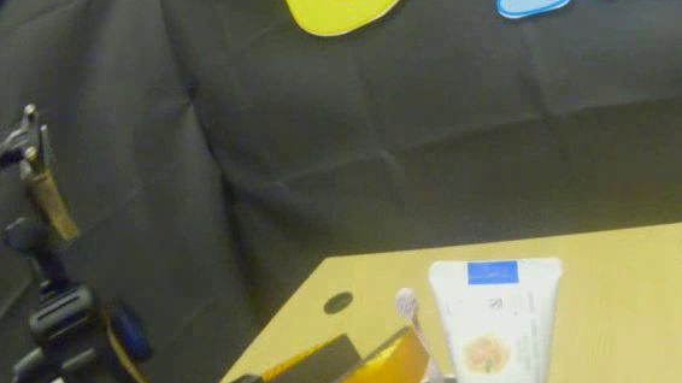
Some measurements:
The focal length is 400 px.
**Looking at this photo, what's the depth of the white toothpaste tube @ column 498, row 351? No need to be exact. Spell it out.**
Nine centimetres

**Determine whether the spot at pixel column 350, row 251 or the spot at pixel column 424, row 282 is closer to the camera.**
The spot at pixel column 424, row 282

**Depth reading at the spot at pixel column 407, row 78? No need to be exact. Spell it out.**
Sixty-three centimetres

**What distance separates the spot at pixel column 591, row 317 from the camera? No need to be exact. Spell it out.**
Thirty-two centimetres

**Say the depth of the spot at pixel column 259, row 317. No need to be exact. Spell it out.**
One hundred eight centimetres

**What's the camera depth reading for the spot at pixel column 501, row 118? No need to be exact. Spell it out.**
Fifty-five centimetres

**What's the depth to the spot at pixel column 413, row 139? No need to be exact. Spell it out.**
Sixty-seven centimetres

